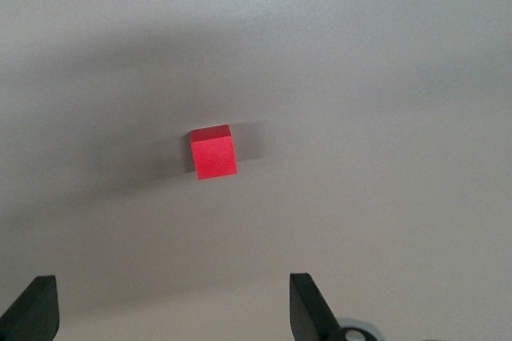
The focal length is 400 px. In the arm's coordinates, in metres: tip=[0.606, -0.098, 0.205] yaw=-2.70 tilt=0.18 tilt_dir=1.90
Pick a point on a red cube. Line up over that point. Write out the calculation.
Red cube: at (211, 153)
Where the gripper would land: (190, 146)
Error right in the picture ~ 0.018 m
Error up in the picture ~ -0.005 m
Picture right, in the arm's axes = (cos(yaw), sin(yaw)) = (cos(-2.70), sin(-2.70)) = (-0.904, -0.427)
Picture up, in the arm's axes = (-sin(yaw), cos(yaw)) = (0.427, -0.904)
Move = error right * picture right + error up * picture up = 0.018 * (-0.904, -0.427) + (-0.005) * (0.427, -0.904) = (-0.018, -0.003) m
New position = tip + move = (0.606, -0.098) + (-0.018, -0.003) = (0.588, -0.101) m
Distance to move = sqrt((-0.018)**2 + (-0.003)**2) = 0.018 m
Lined up to begin with (within 0.02 m)? 0.018 < 0.02, so yes
